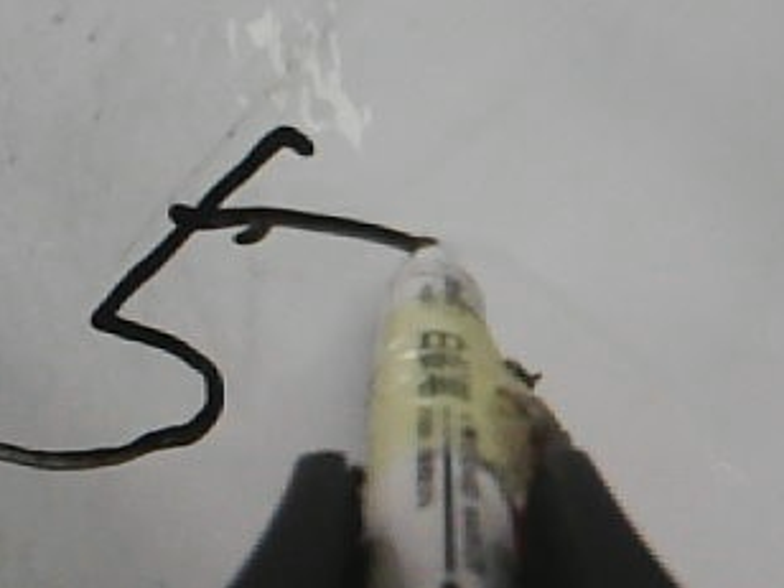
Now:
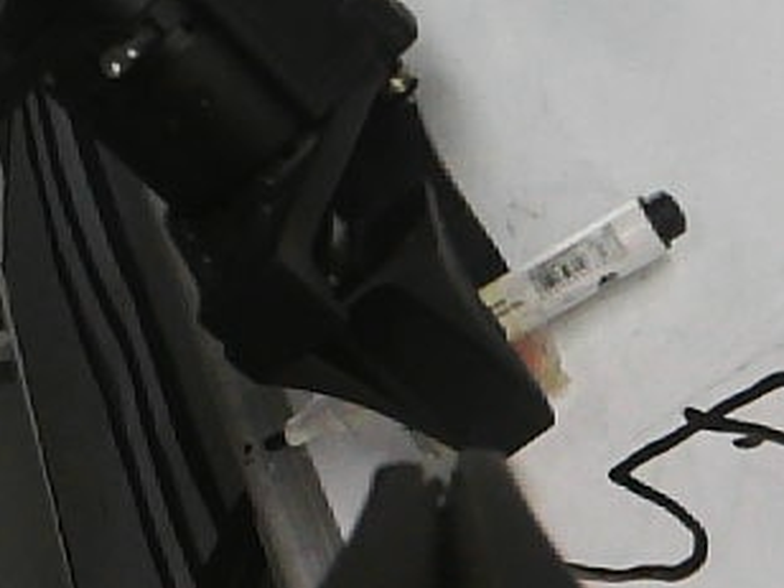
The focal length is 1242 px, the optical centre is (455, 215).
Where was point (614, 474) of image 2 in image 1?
[98, 320]
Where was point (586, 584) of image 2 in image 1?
[87, 475]
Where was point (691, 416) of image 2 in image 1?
[179, 216]
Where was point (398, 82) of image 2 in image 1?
moved
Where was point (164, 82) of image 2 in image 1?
moved
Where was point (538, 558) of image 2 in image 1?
on the gripper
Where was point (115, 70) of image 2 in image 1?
moved
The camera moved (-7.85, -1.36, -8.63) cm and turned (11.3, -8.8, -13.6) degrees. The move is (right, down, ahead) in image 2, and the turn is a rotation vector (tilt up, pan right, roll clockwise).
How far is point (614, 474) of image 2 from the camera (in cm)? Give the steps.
Match in image 1: (98, 320)
Lens distortion: small
Corrected for the turn = (98, 320) rotated by (-11.3, 8.8, 13.6) degrees = (245, 499)
Shift in x = 245 - 614 = -369 px
Pixels from centre = 245 - 455 = -210 px
Depth = (focal length * move right - pixels from centre * move ahead) / shift = (1242 * (-7.85) - (-210) * (-8.63)) / (-369) = (-9749.7 - 1812.3) / (-369) = -11562 / (-369) = 31.3 cm
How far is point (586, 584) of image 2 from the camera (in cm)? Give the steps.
Match in image 1: (87, 475)
Lens distortion: small
Corrected for the turn = (87, 475) rotated by (-11.3, 8.8, 13.6) degrees = (191, 652)
Shift in x = 191 - 586 = -395 px
Pixels from centre = 191 - 455 = -264 px
Depth = (focal length * move right - pixels from centre * move ahead) / shift = (1242 * (-7.85) - (-264) * (-8.63)) / (-395) = (-9749.7 - 2278.32) / (-395) = -12028.02 / (-395) = 30.5 cm
